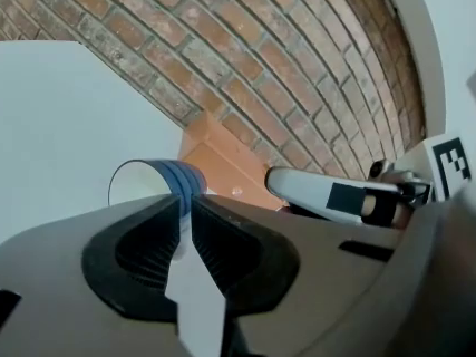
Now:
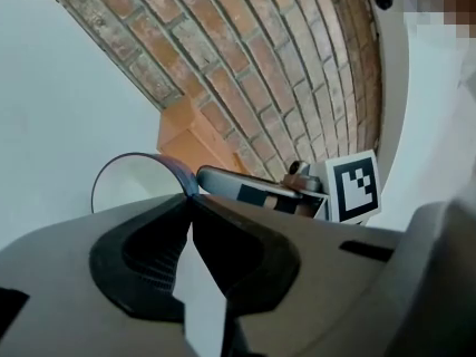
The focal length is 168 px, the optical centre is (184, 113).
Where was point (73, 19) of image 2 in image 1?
[95, 56]
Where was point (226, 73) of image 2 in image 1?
[241, 82]
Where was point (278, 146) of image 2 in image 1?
[312, 152]
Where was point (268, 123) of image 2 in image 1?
[296, 128]
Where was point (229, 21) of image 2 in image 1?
[233, 32]
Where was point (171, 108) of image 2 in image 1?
[192, 125]
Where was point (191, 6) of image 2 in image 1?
[194, 26]
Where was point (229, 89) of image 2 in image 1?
[247, 99]
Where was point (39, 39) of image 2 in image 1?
[65, 77]
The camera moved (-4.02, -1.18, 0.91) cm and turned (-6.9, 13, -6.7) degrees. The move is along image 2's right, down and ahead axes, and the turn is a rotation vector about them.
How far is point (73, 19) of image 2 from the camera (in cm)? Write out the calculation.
Match in image 1: (95, 56)
Lens distortion: too large to triangulate
Depth by eye ≈ 28.2 cm
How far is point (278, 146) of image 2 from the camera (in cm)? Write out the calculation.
Match in image 1: (312, 152)
Lens distortion: too large to triangulate
Depth by eye ≈ 48.0 cm
